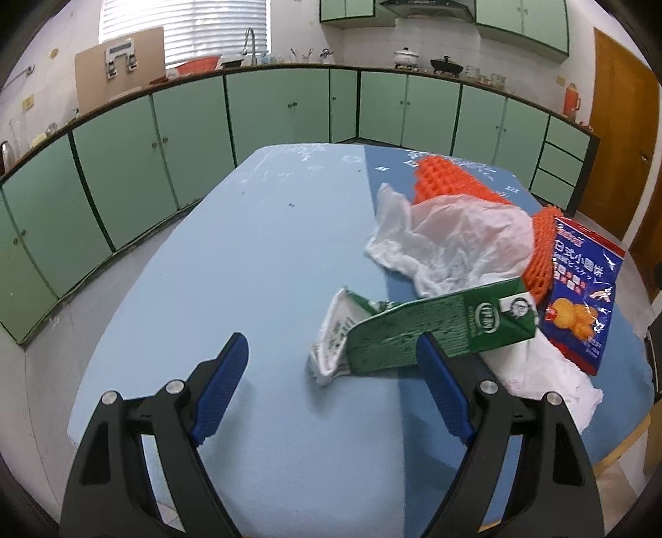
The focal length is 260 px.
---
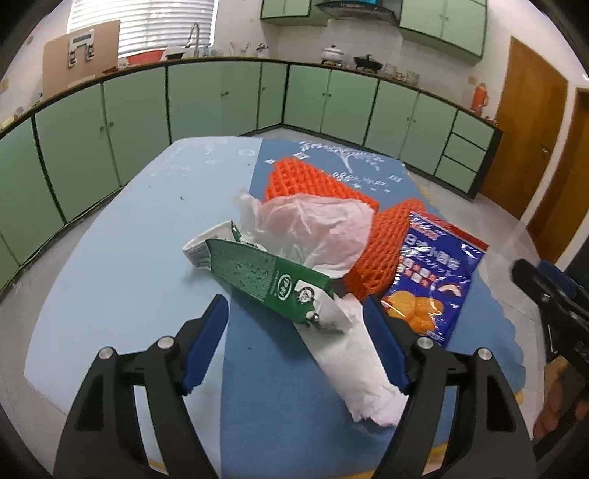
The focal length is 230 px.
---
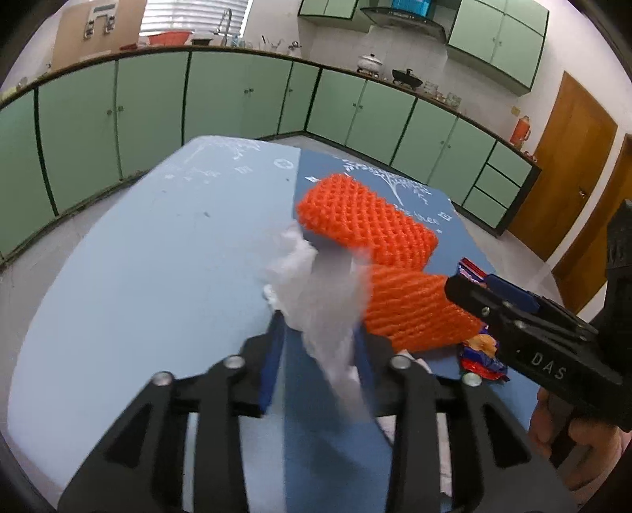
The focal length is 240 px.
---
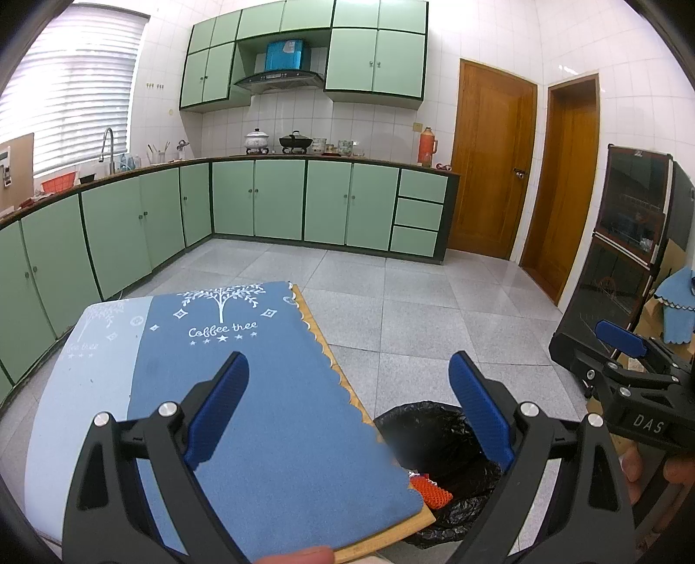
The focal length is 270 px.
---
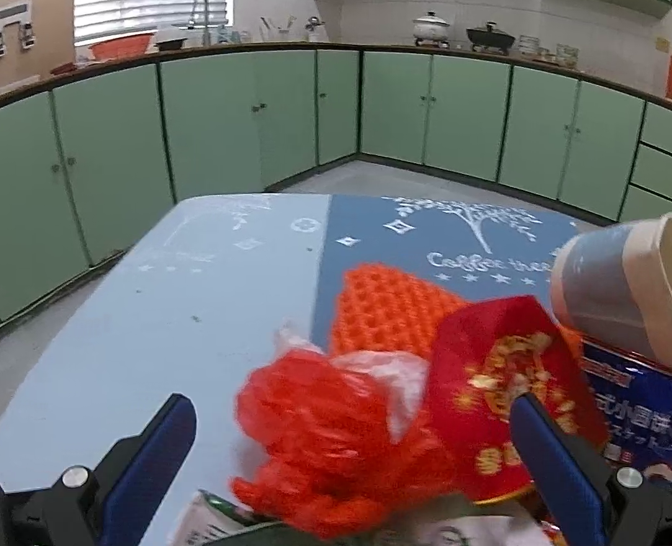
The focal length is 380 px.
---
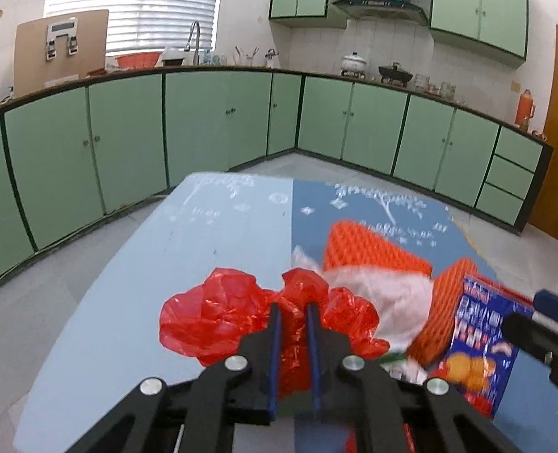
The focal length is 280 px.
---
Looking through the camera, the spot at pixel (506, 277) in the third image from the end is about 213.6 cm away.
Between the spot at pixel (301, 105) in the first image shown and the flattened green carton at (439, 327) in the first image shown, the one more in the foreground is the flattened green carton at (439, 327) in the first image shown.
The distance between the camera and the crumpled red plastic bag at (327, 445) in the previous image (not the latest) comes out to 10.7 cm.
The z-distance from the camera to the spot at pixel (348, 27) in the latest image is 221.1 cm.
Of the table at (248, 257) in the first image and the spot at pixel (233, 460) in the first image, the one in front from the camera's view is the spot at pixel (233, 460) in the first image.
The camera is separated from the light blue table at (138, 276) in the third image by 16.3 cm.
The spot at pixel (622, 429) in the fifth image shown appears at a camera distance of 14.3 cm.
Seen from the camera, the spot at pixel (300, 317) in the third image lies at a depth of 14.9 cm.
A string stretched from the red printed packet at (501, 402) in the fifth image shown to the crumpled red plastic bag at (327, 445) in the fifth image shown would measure 7.0 cm.
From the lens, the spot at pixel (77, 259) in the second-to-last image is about 119.1 cm away.
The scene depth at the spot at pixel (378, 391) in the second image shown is 11.8 cm.
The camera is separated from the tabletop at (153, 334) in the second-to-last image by 27.2 cm.
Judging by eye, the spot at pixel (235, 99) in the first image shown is 113.7 cm from the camera.
